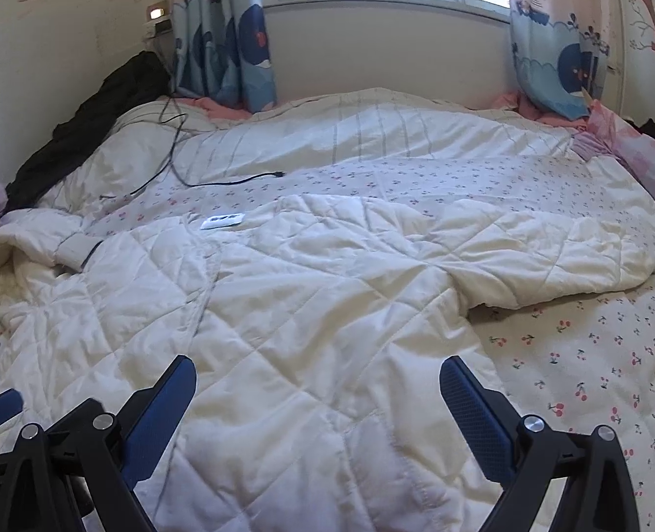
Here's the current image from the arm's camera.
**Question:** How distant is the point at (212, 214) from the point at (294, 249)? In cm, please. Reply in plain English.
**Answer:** About 16.0 cm, straight-line.

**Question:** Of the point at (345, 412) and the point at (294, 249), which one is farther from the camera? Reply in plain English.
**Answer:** The point at (294, 249) is deeper.

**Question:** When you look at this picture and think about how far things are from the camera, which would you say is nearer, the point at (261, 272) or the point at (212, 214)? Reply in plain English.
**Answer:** That's the point at (261, 272).

